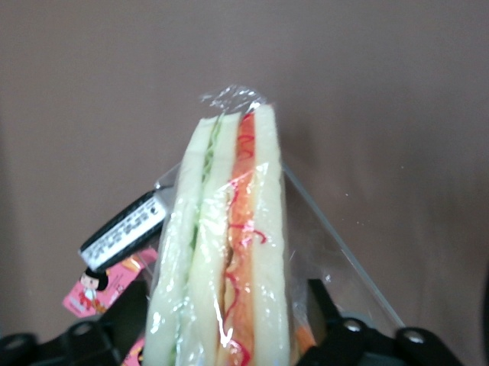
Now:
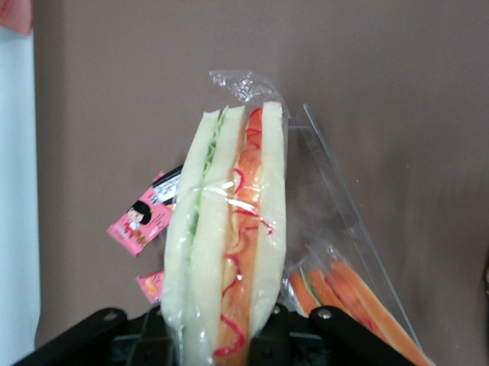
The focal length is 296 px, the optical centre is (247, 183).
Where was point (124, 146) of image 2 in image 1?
[76, 200]
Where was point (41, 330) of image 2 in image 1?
out of view
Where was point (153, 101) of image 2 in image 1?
[100, 144]
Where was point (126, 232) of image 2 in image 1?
[82, 303]
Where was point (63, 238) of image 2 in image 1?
[23, 317]
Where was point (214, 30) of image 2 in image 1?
[152, 54]
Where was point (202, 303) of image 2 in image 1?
moved
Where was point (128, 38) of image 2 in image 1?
[62, 80]
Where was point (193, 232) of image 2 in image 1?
moved
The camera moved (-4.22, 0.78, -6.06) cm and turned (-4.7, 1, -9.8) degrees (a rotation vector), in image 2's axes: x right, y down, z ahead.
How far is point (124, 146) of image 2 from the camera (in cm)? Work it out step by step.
Same point in image 1: (76, 200)
Lens distortion: small
Corrected for the turn = (76, 200) rotated by (4.7, -1, 9.8) degrees = (70, 146)
Shift in x = 70 - 124 = -54 px
Pixels from centre = 70 - 247 = -177 px
Depth = (focal length * move right - pixels from centre * move ahead) / shift = (296 * (-4.22) - (-177) * (-6.06)) / (-54) = (-1249.12 - 1072.62) / (-54) = -2321.74 / (-54) = 43.0 cm
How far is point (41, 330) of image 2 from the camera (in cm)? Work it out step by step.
Same point in image 1: out of view, so can't triangulate
Estimated depth ≈ 49.9 cm
